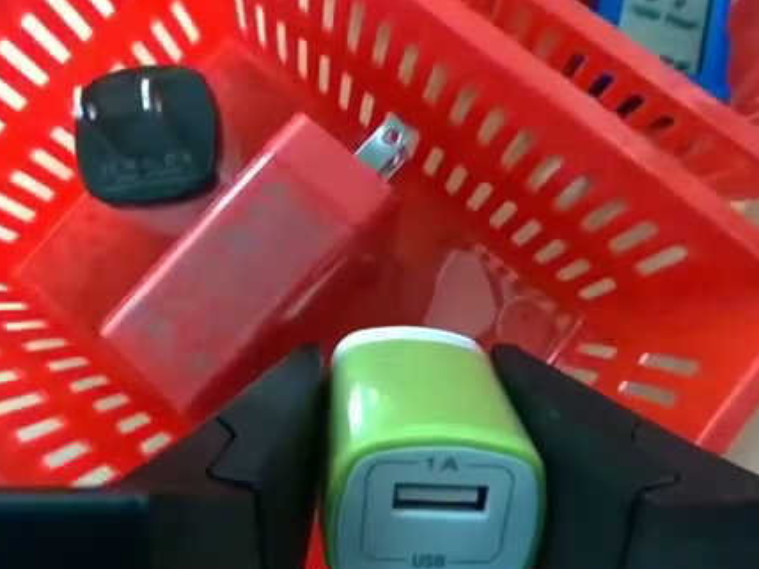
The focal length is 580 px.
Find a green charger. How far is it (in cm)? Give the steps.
Position in the image: (437, 470)
Endpoints: (328, 459), (539, 459)
Size in the image = 539 − 328 = 211 px
Physical size ≈ 2.7 cm
Depth = focal length × physical size ÷ size in the image = 580 × 2.7 ÷ 211 = 7.4 cm
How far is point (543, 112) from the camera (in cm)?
10.0
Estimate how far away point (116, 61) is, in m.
0.14
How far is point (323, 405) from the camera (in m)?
0.09
